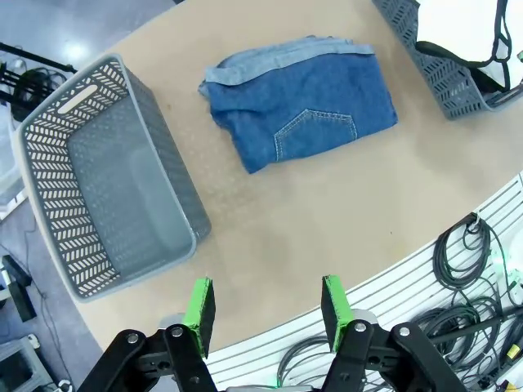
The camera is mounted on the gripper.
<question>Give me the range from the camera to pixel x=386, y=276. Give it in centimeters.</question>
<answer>The depth is 59.3 centimeters.</answer>
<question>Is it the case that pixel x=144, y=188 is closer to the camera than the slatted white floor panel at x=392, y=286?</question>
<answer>yes</answer>
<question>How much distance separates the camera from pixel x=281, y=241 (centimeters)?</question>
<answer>Around 46.2 centimeters.</answer>
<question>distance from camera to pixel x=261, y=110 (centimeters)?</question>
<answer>It's about 41.3 centimeters away.</answer>
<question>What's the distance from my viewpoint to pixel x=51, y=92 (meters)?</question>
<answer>Somewhere near 1.399 meters.</answer>
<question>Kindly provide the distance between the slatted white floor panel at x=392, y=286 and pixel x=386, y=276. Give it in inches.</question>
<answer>My estimate is 1.2 inches.</answer>
